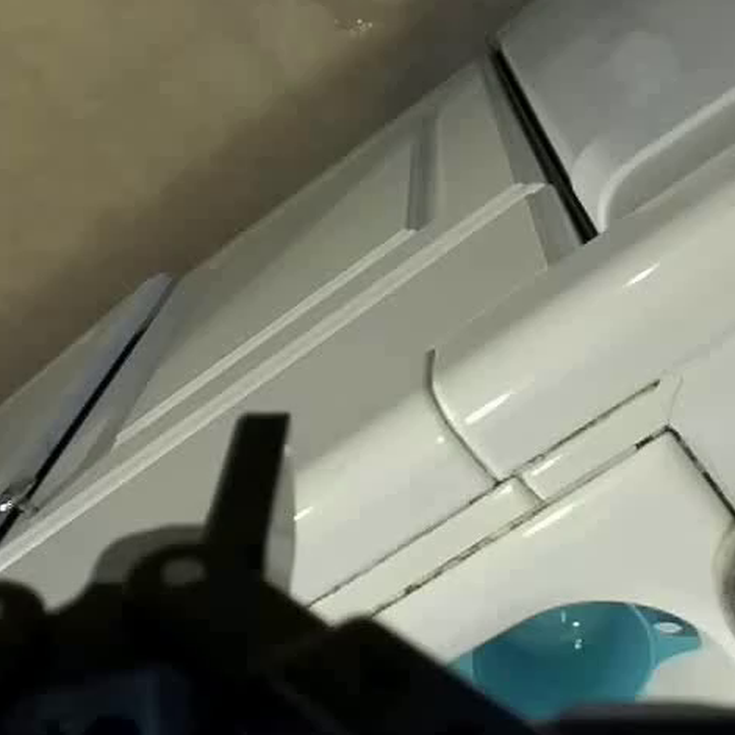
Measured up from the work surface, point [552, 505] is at 0.0 cm.
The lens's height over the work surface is 37.1 cm.
